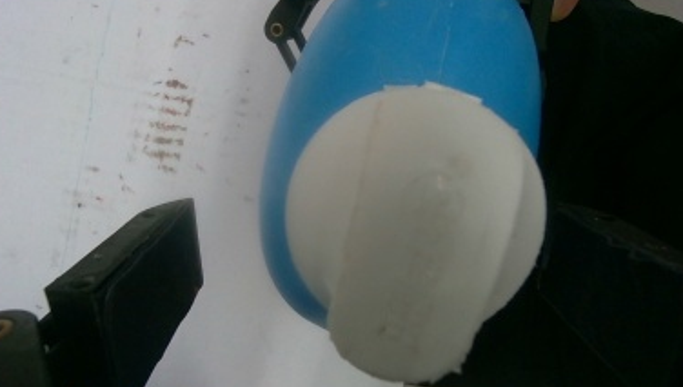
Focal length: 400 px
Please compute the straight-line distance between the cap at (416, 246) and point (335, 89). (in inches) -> 1.3 inches
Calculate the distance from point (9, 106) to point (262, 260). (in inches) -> 9.2 inches
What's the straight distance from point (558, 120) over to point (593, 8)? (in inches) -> 4.0 inches
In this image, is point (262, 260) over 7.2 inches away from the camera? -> yes
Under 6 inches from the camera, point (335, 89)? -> yes
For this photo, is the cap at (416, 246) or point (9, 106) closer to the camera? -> the cap at (416, 246)
